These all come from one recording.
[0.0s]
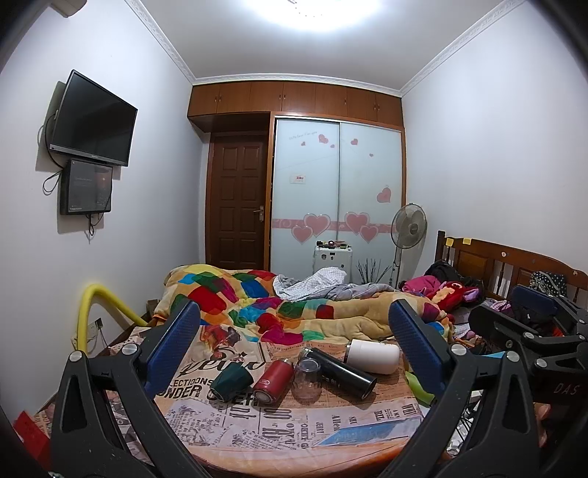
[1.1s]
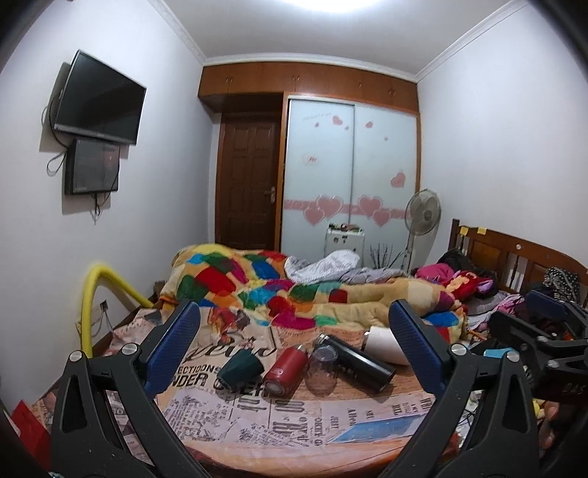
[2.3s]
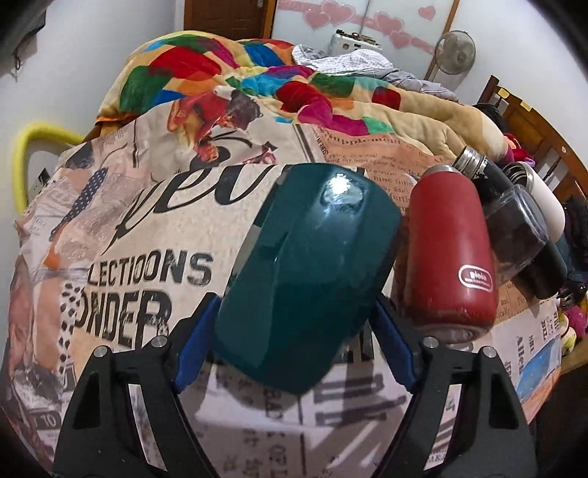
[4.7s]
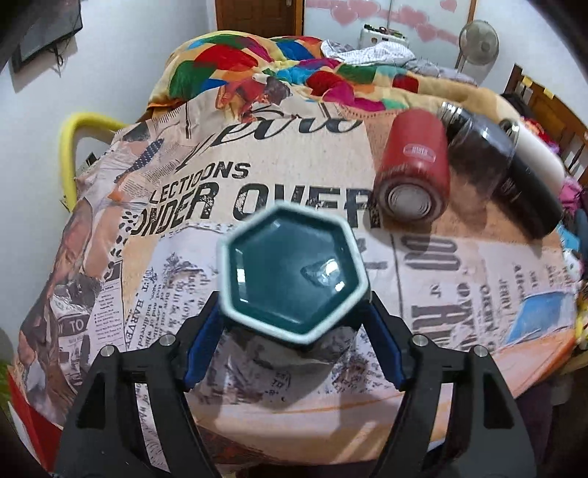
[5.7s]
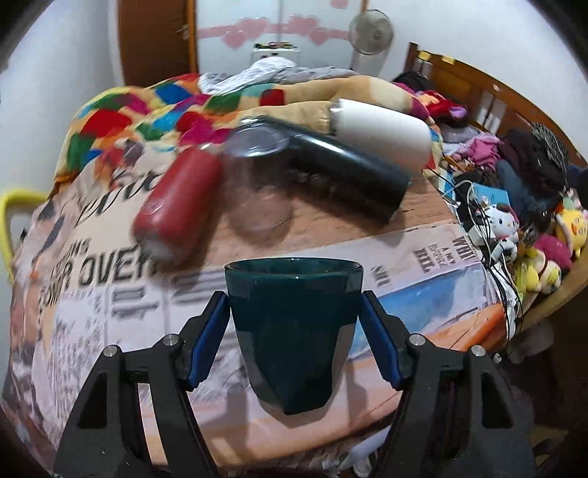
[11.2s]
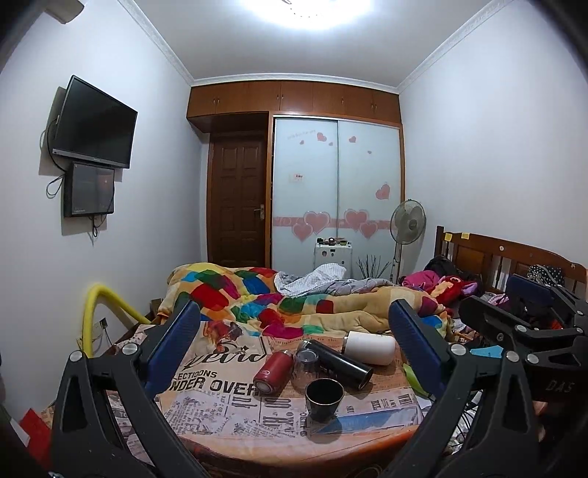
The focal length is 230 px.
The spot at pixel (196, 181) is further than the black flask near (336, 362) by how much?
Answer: Roughly 2.28 m.
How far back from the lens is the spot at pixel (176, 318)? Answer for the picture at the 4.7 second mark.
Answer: 0.14 m.
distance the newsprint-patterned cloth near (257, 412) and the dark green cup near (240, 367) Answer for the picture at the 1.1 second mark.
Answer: Looks like 0.10 m.
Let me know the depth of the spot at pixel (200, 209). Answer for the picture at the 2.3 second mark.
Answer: The depth is 0.16 m.
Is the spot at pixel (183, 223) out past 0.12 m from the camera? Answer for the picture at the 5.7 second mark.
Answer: Yes
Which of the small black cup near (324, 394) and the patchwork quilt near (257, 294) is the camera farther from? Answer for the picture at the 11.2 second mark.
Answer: Farther: the patchwork quilt
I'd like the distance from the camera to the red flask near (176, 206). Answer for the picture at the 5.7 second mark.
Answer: 0.16 m from the camera.
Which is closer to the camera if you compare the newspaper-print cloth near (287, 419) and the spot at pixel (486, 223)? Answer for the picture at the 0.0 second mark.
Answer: The newspaper-print cloth near (287, 419) sits closer.
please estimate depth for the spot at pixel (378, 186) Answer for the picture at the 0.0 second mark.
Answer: I'd say 2.36 m.
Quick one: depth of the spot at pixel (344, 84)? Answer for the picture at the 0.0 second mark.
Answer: Approximately 2.15 m.
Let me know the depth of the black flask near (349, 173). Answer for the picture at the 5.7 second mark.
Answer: I'd estimate 0.20 m.
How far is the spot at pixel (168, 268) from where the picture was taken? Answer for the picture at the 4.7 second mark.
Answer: It's 0.16 m away.
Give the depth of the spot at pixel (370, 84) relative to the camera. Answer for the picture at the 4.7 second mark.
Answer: It's 0.53 m away.
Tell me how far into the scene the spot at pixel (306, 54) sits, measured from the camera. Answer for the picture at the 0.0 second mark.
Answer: Close to 1.68 m.
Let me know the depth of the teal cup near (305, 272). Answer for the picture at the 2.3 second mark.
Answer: 0.07 m from the camera.
